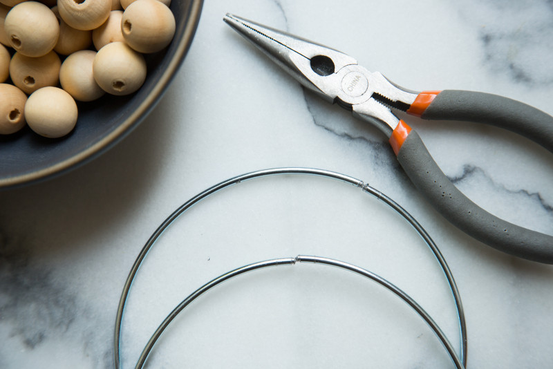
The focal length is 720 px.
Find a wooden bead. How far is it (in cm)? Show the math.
Position in the image: (119, 69)
Opposite edges: (98, 52), (140, 86)
Size in pixels = sqrt((140 - 98)^2 + (86 - 52)^2) = 54 px
Physical size ≈ 1.7 cm
Distance from the camera = focal length * physical size / size in pixels = 720 * 1.7 / 54 = 22.7 cm
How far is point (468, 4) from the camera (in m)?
0.27
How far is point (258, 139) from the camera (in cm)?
26.3
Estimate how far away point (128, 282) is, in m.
0.25
